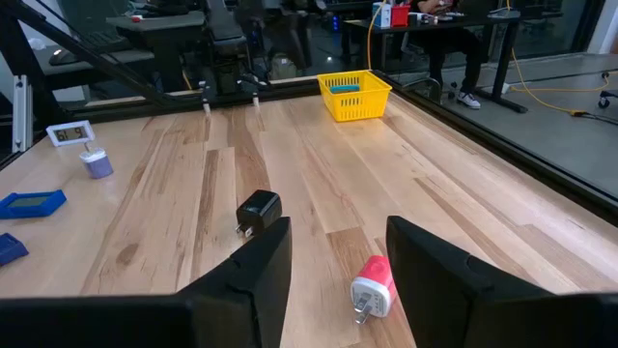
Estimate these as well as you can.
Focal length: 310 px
From the camera's view, which side of the red-and-white plug at pixel [372, 289] faces away from the black plug at pixel [258, 212], right or left, so a sideways reach there won't hit the black plug at pixel [258, 212]?

right

In a left-right flipped copy of this picture, which side would the red-and-white plug at pixel [372, 289] be on relative to the black plug at pixel [258, 212], right or left?

left

